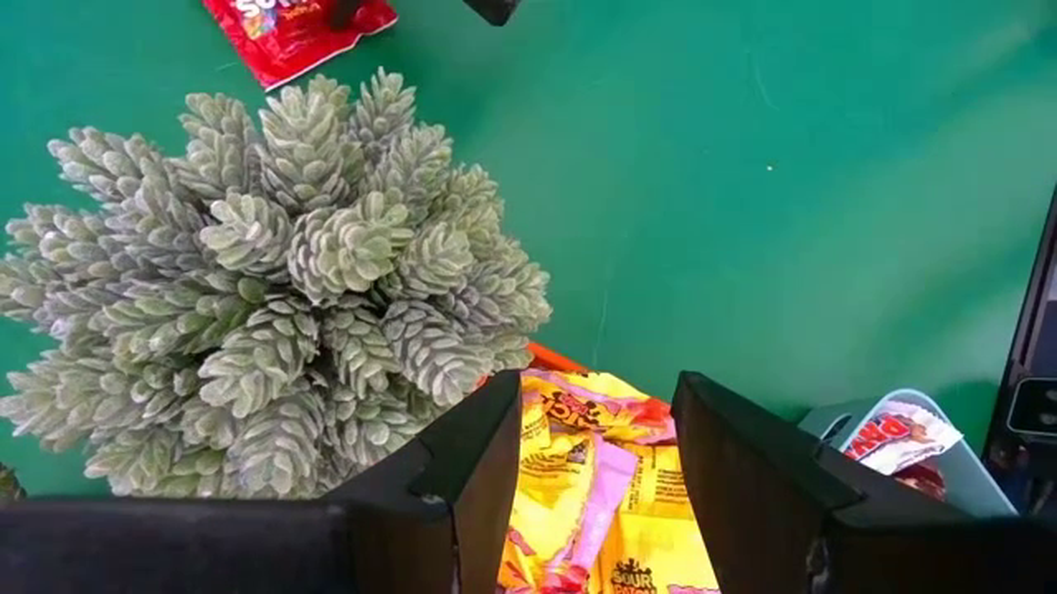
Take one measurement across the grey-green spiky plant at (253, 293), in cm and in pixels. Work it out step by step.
True size: about 14.0 cm
Edges: (17, 318), (534, 264)
Apparent size = sqrt((534 - 17)^2 + (318 - 264)^2) = 520 px
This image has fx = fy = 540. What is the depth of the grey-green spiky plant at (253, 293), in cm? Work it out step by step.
Depth = focal length * true size / apparent size = 540 * 14.0 / 520 = 14.5 cm
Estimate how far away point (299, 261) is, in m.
0.13
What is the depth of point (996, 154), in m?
0.43
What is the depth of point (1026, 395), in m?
0.36
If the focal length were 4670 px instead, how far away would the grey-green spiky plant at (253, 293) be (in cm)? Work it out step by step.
Depth = focal length * true size / apparent size = 4670 * 14.0 / 520 = 125.7 cm
